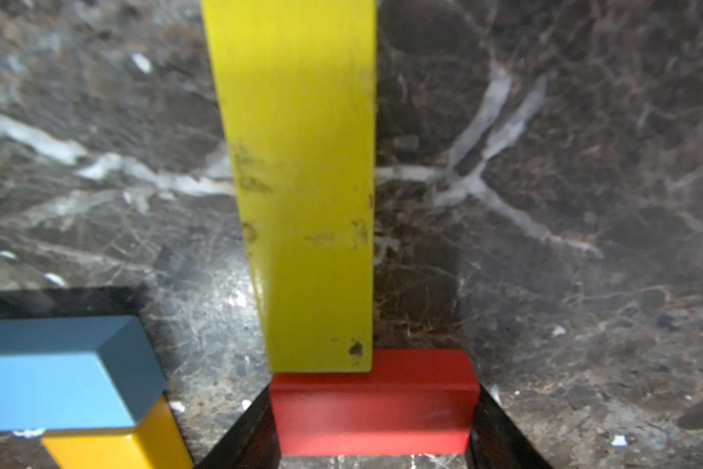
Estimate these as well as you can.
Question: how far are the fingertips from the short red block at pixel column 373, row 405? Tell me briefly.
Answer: Looks like 1.9 centimeters.

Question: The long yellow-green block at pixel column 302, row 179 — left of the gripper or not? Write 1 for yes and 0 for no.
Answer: 1

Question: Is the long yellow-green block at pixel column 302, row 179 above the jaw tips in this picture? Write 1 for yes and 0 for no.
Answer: 1.

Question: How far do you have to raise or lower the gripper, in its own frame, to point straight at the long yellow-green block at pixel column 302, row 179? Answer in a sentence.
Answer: I'd say 7.3 centimeters up.

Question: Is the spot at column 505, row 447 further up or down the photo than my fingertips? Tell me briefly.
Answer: The spot at column 505, row 447 is further down in the photo.

